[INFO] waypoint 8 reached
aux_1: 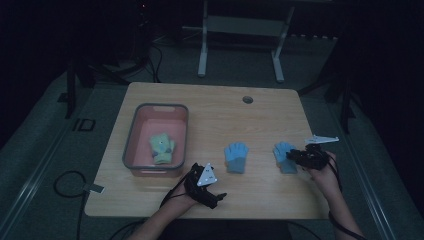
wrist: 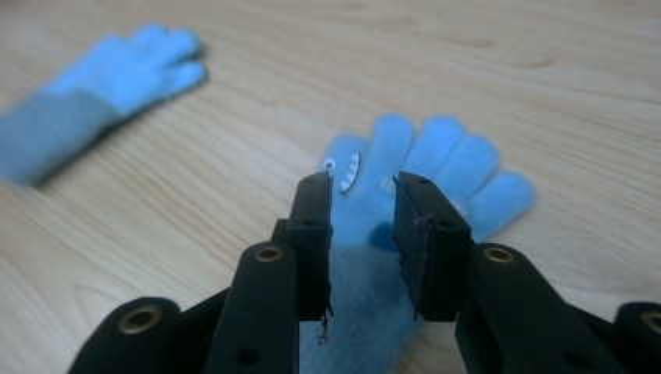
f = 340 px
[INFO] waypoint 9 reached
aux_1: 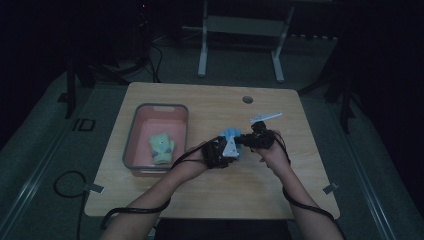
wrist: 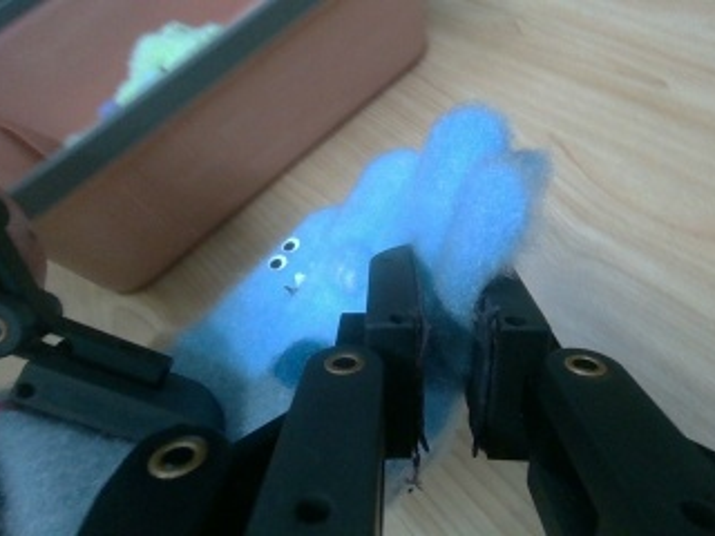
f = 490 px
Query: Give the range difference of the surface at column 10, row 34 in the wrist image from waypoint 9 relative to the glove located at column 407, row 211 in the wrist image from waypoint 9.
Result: 8.4in.
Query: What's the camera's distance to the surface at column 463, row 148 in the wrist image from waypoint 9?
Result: 4.2in.
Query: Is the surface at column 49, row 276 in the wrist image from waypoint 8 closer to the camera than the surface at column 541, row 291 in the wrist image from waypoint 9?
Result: Yes.
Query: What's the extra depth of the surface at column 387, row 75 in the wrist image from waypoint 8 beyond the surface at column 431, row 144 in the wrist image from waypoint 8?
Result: 1.3in.
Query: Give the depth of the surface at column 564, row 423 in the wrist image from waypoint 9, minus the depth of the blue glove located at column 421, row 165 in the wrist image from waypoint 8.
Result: -3.6in.
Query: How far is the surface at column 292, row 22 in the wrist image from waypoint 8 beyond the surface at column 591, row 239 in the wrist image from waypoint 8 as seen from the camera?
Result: 3.3in.
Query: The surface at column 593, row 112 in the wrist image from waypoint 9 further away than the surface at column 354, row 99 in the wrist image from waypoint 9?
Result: No.
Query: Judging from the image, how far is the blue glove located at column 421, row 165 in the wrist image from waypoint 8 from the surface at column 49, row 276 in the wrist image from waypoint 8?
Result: 7.1in.
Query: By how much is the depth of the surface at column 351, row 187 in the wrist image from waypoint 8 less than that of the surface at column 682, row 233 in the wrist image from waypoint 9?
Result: 1.5in.
